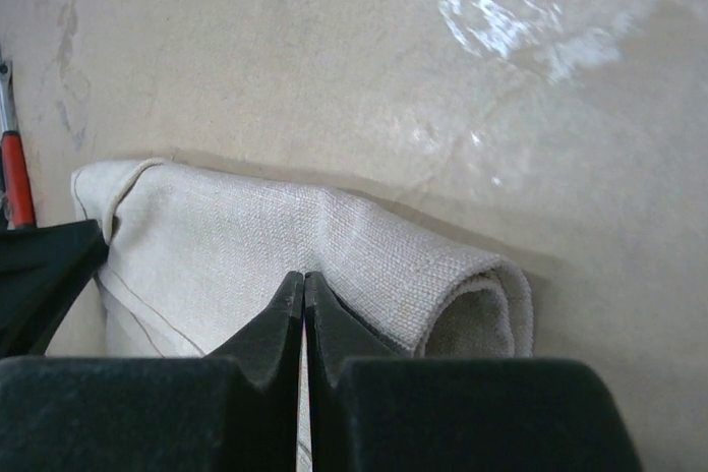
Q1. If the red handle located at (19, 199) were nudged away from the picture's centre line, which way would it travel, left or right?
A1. left

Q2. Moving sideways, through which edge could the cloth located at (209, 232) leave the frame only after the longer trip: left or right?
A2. right

